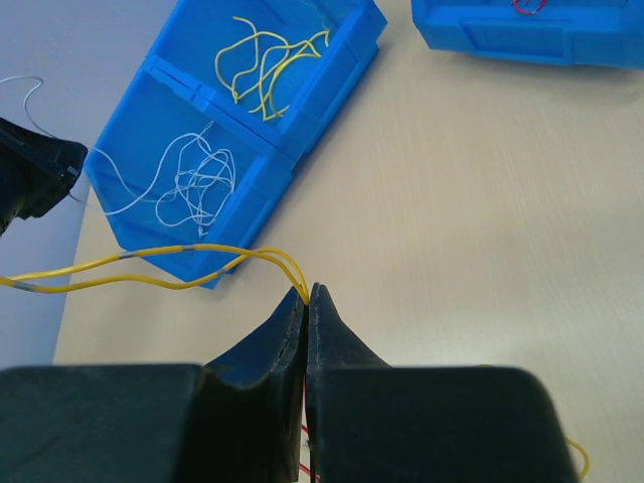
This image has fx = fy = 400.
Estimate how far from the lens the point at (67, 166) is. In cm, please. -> 37.4 centimetres
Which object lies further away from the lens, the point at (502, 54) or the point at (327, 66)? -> the point at (327, 66)
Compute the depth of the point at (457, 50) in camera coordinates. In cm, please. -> 30.1 centimetres
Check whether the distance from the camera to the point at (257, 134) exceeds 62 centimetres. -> nope
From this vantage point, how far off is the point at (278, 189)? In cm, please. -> 38.0 centimetres
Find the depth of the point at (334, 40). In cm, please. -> 34.6 centimetres
